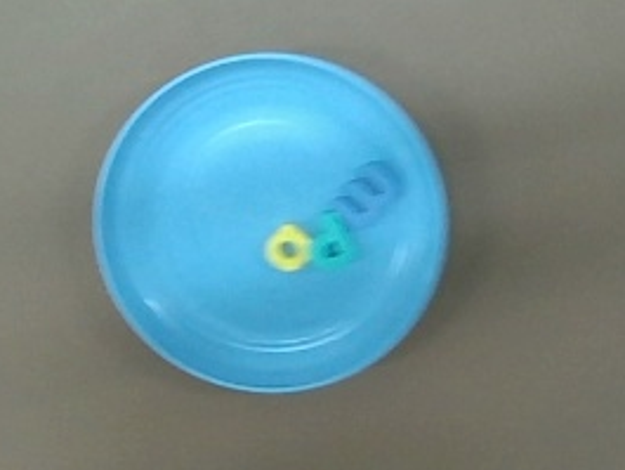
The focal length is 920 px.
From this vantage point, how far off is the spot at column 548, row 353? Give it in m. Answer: 0.566 m
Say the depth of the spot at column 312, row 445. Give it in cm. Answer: 58.0 cm
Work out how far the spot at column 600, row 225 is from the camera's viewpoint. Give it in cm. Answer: 54.6 cm
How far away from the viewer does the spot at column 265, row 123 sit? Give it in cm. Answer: 52.4 cm
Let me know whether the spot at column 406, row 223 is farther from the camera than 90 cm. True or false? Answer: false
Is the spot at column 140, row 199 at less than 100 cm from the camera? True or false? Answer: true
